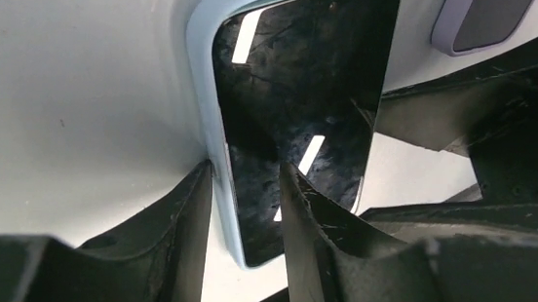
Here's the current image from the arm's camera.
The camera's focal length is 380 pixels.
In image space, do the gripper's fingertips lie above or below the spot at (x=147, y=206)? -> above
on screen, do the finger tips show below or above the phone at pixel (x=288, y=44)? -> below
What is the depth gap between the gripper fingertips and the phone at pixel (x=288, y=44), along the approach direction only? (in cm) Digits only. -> 1.6
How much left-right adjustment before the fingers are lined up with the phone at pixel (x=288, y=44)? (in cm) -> 1.5 right
